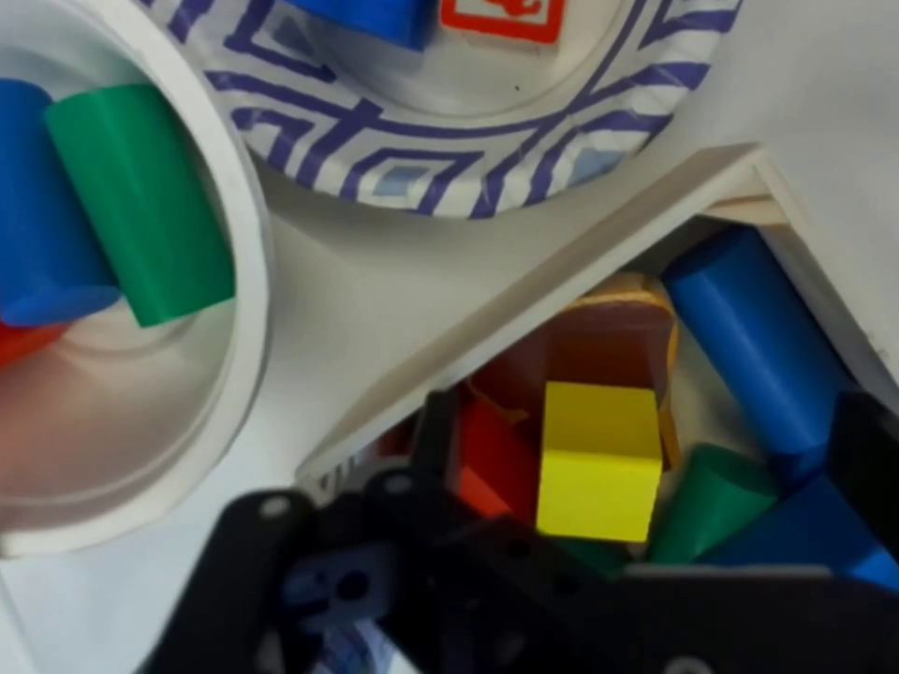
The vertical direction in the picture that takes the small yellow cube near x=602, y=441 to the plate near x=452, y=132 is up.
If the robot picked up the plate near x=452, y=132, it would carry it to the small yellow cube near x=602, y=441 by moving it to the right in the frame.
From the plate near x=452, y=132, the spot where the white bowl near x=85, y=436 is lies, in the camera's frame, 11.1 centimeters left, 8.8 centimeters down and 1.1 centimeters forward.
